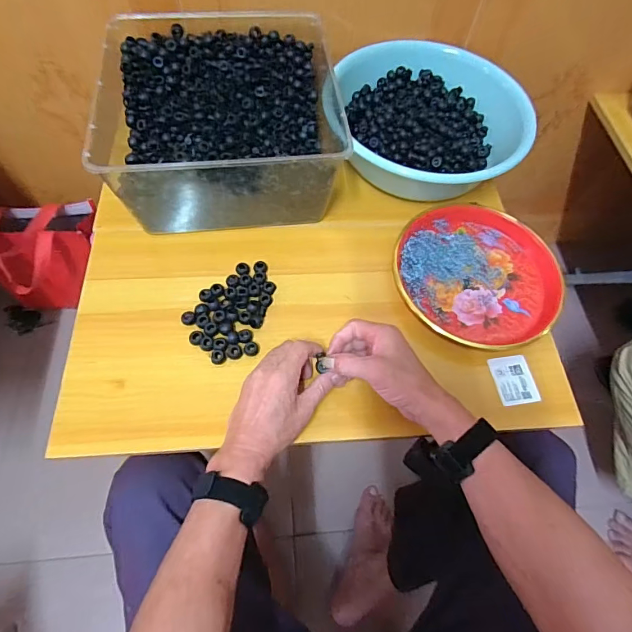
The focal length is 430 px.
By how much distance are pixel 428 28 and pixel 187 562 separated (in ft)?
2.38

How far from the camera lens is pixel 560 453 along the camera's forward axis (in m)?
0.59

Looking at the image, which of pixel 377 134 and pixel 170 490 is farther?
pixel 377 134

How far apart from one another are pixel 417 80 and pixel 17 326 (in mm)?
983

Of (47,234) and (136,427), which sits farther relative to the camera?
(47,234)

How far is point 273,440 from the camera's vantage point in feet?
1.42

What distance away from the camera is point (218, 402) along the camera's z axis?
495mm

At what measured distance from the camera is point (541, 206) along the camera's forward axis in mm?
1070

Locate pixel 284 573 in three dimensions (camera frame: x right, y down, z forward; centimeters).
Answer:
(-5.9, 47.6, 82.7)

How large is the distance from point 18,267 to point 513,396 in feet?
2.75

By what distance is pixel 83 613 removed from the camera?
779 mm

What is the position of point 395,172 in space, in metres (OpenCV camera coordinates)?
(0.113, -0.204, 0.604)

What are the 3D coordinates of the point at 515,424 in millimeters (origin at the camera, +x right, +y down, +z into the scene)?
(232, 125, 510)

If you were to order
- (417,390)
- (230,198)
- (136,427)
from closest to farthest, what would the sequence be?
1. (417,390)
2. (136,427)
3. (230,198)

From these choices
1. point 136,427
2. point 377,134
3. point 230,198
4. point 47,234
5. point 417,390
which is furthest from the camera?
point 47,234

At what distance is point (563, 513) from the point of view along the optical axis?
0.37 meters

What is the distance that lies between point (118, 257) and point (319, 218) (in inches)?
10.80

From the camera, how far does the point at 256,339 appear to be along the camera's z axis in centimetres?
52.6

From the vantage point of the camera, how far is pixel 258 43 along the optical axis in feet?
1.93

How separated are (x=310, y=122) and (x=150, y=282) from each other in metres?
0.32

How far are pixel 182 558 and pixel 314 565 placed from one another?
22.43 inches

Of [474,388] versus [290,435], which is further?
[474,388]

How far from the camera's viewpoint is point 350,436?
49.7 centimetres
